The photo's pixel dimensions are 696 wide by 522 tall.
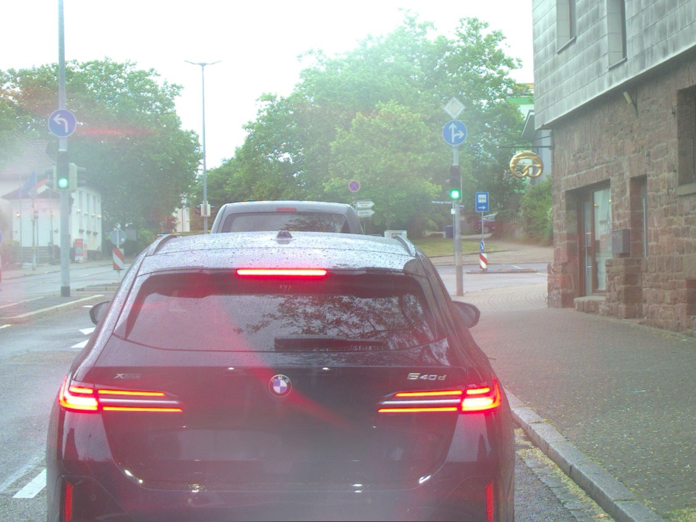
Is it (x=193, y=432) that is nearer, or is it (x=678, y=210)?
(x=193, y=432)

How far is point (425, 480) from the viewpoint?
17.4 feet

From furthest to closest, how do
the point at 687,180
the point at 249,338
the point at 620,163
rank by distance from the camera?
the point at 620,163
the point at 687,180
the point at 249,338

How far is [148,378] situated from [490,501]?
1306 millimetres

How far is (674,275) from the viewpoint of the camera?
63.8 ft

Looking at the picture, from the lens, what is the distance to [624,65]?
2146 cm

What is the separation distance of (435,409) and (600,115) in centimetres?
1940

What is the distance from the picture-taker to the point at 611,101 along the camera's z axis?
2334 cm

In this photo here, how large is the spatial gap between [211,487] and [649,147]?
54.9 feet

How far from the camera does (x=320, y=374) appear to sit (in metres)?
5.27

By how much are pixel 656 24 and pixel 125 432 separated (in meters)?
15.6

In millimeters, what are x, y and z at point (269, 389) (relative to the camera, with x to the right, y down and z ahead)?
(-281, 457, 5316)

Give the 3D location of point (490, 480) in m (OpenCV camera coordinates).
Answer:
(0.51, 0.78, 5.33)

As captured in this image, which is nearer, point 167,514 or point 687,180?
point 167,514

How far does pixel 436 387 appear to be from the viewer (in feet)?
17.7

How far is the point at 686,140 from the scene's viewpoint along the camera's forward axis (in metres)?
19.2

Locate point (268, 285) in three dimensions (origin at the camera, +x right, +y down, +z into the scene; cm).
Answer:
(-30, 9, 563)

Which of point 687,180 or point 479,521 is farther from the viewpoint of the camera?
point 687,180

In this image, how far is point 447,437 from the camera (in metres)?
5.38

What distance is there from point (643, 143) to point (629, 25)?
170cm

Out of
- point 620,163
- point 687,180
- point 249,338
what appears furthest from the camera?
point 620,163

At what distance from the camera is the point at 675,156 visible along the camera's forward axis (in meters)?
19.8

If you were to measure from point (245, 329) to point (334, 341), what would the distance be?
12.7 inches
